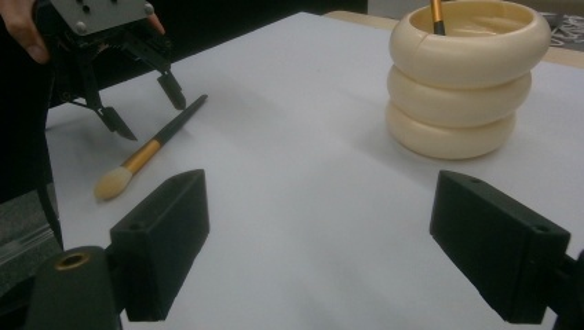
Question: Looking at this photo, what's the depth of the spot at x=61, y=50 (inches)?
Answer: It's roughly 10.1 inches from the lens.

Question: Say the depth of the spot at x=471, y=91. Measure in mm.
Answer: It's about 203 millimeters away.

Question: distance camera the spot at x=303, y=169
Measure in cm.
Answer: 26.8 centimeters or so.

